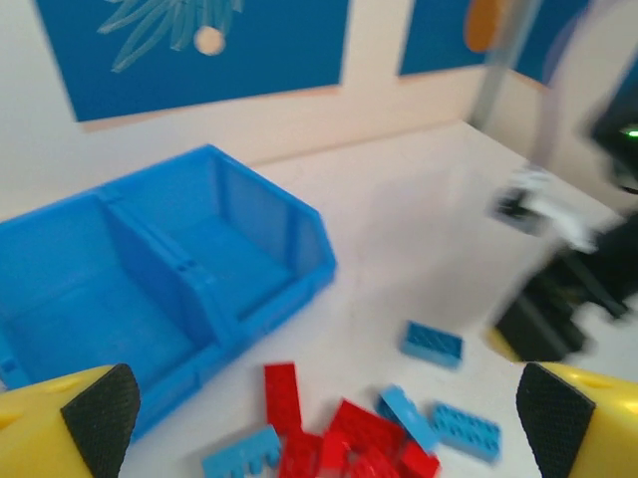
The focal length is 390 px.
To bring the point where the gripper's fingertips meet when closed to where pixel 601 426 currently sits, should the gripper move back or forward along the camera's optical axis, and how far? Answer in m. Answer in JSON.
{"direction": "back", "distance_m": 0.027}

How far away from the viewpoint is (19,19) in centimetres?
42.7

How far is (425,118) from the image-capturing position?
855mm

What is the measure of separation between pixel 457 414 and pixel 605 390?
0.34 meters

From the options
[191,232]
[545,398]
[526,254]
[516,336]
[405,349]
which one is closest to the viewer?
[545,398]

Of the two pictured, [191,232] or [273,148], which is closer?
[191,232]

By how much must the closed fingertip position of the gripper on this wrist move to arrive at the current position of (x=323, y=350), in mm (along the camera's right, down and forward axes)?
(3, 89, 343)

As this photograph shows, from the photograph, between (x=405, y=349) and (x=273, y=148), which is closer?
(x=405, y=349)

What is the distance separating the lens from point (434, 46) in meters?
0.74

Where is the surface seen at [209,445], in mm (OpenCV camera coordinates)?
(-99, 188, 352)

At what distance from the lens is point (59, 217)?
1.352 ft

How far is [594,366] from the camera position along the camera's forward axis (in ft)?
1.47

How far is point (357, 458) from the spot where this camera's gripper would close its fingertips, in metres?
0.29

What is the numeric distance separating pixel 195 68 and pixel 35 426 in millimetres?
573

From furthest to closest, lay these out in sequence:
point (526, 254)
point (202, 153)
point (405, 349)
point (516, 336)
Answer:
1. point (526, 254)
2. point (202, 153)
3. point (405, 349)
4. point (516, 336)

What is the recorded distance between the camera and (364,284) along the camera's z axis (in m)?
0.51

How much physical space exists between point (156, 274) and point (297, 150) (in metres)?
0.41

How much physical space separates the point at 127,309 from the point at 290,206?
0.728 feet

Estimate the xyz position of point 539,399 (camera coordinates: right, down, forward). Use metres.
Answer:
(0.048, 0.035, 0.085)

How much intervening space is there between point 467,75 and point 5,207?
0.87m

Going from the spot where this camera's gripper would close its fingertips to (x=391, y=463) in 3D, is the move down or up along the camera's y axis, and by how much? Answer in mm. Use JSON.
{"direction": "down", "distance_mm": 158}

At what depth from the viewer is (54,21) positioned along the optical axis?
0.44 meters

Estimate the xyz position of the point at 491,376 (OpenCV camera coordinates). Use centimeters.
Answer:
(18.9, 15.2, 42.8)

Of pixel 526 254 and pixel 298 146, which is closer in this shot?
pixel 526 254

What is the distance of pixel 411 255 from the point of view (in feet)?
1.85

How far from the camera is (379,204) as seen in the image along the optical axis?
64.7 cm

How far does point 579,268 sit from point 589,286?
0.045 feet
